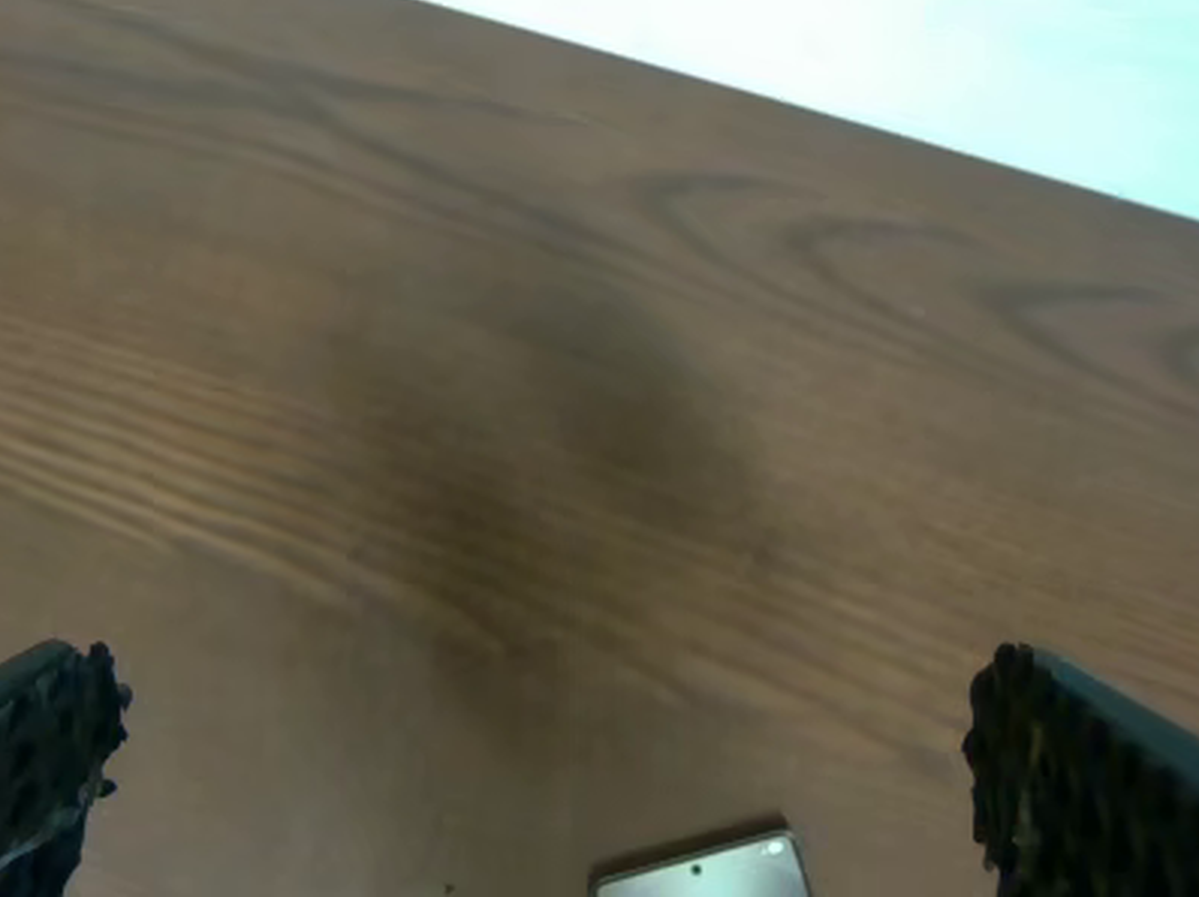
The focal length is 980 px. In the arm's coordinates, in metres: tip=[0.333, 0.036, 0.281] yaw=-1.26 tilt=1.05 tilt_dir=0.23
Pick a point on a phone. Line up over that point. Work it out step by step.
Phone: at (769, 856)
Going straight down, the gripper lands: below the picture
Gap right in the picture ≈ 0.123 m
Gap up in the picture ≈ 0.019 m
Picture right, in the arm's axes = (cos(yaw), sin(yaw)) = (cos(-1.26), sin(-1.26)) = (0.306, -0.952)
Picture up, in the arm's axes = (-sin(yaw), cos(yaw)) = (0.952, 0.306)
Move = gap right * picture right + gap up * picture up = 0.123 * (0.306, -0.952) + 0.019 * (0.952, 0.306) = (0.056, -0.111) m
Target = tip + move = (0.333, 0.036) + (0.056, -0.111) = (0.389, -0.075) m
Length of the move = sqrt(0.056^2 + (-0.111)^2) = 0.124 m
Lined up to begin with (within 0.02 m)? 0.124 >= 0.02, so no
